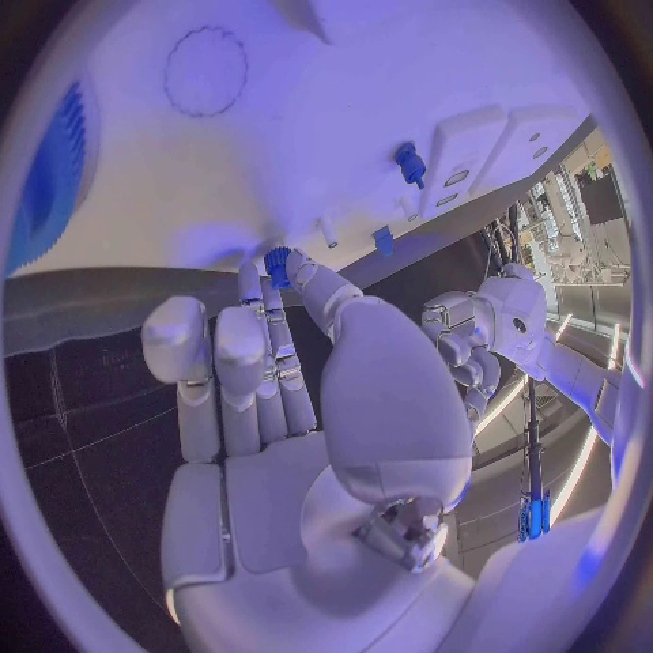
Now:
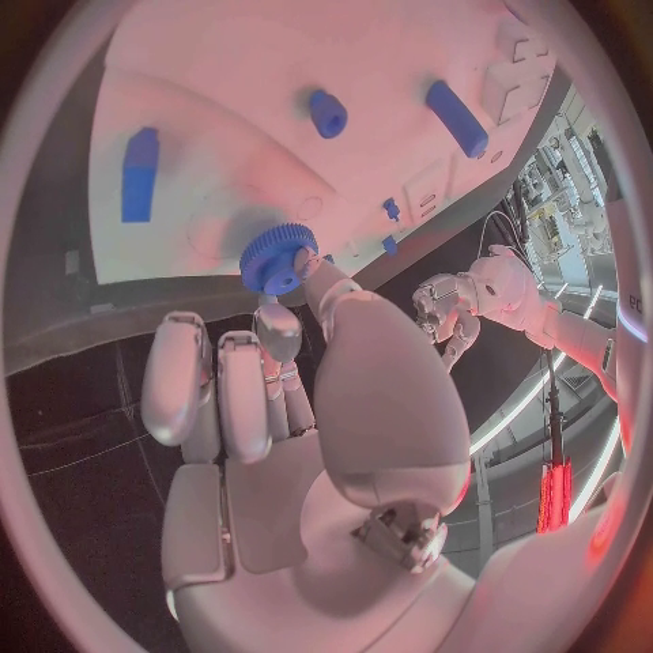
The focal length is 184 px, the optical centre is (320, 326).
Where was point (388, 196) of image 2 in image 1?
[410, 138]
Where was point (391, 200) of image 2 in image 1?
[411, 147]
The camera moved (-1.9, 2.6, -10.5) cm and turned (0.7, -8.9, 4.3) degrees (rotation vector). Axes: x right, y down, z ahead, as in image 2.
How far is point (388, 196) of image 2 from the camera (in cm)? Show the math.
In image 1: (410, 138)
Lens distortion: too large to triangulate
Depth by eye ~ 17.1 cm
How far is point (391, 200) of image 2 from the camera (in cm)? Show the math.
In image 1: (411, 147)
Lens distortion: too large to triangulate
Depth by eye ~ 17.6 cm
